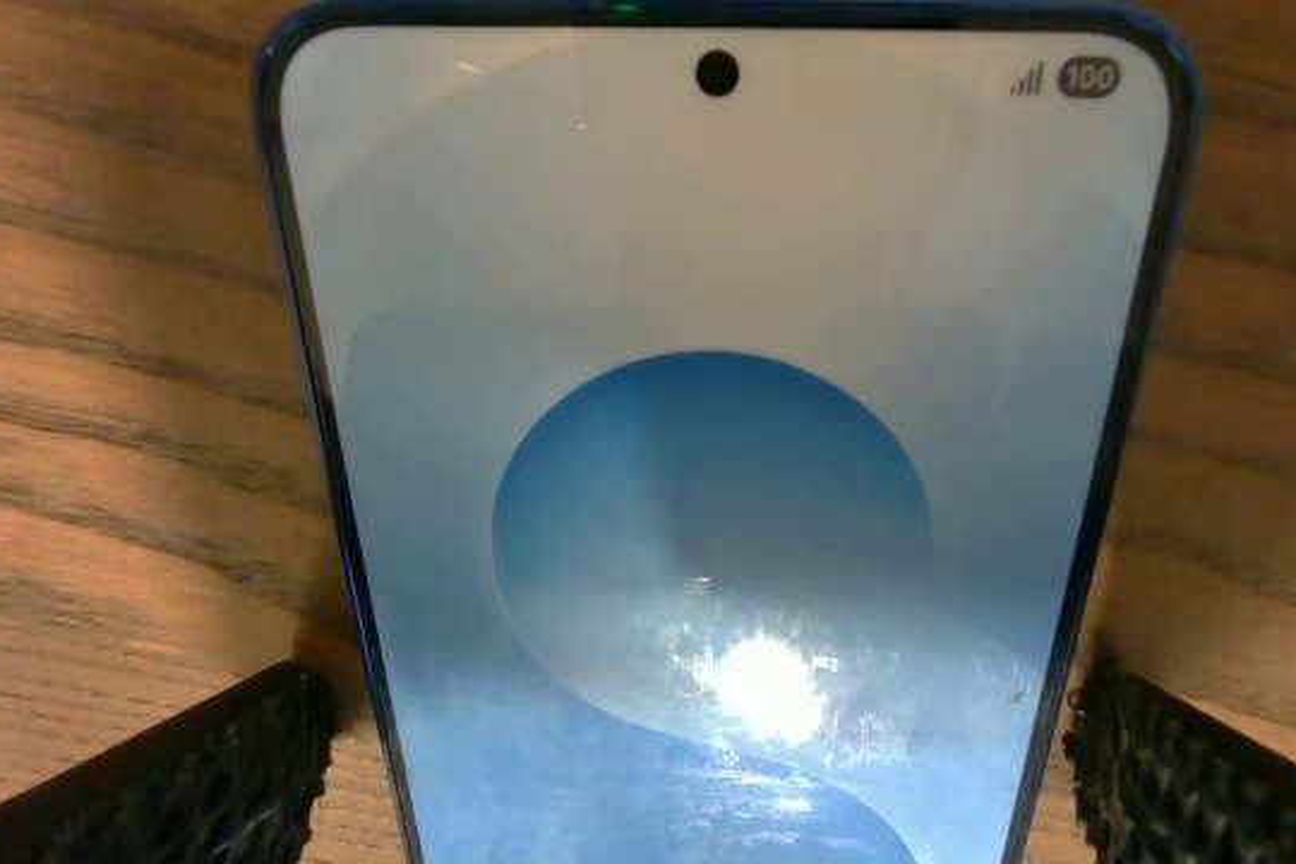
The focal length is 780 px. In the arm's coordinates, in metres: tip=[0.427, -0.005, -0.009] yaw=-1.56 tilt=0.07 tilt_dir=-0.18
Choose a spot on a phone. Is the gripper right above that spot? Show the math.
Phone: at (728, 255)
Spot straight below the gripper: (701, 708)
Gap right in the image ≈ 0.002 m
Gap up in the image ≈ 0.056 m
Image right, in the arm's axes = (cos(yaw), sin(yaw)) = (cos(-1.56), sin(-1.56)) = (0.011, -1.000)
Image up, in the arm's axes = (-sin(yaw), cos(yaw)) = (1.000, 0.011)
Move = gap right * image right + gap up * image up = 0.002 * (0.011, -1.000) + 0.056 * (1.000, 0.011) = (0.056, -0.001) m
Goal = tip + move = (0.427, -0.005) + (0.056, -0.001) = (0.483, -0.006) m
Distance to move = sqrt(0.056^2 + (-0.001)^2) = 0.056 m
Lined up (within 0.02 m)? 0.056 >= 0.02, so no
